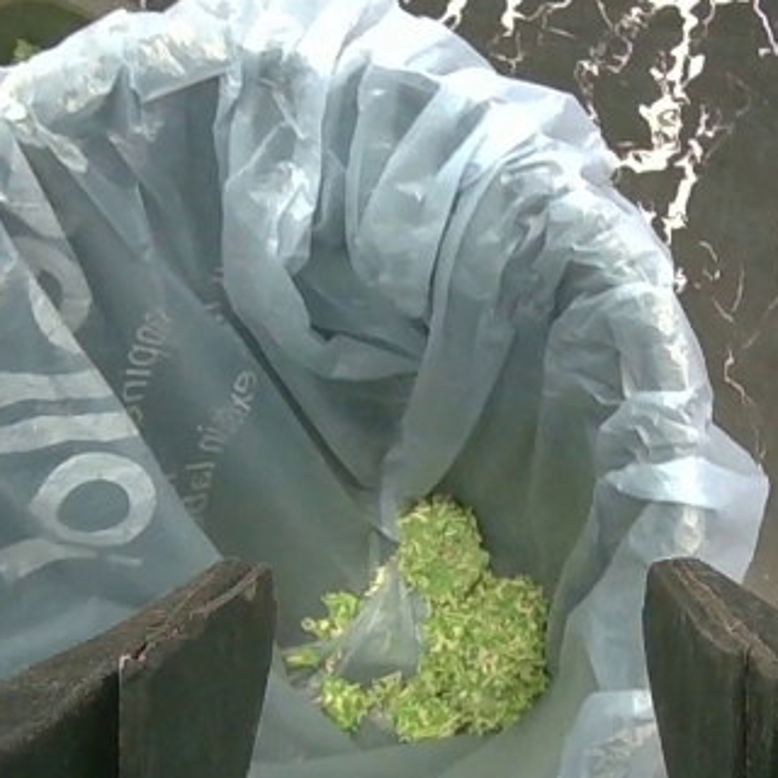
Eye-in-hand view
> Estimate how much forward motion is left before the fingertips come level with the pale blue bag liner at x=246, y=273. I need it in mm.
It's 141 mm.
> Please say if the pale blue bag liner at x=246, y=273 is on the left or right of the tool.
Left, as far as I can tell.
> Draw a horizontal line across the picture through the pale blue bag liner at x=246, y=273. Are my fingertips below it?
Yes.
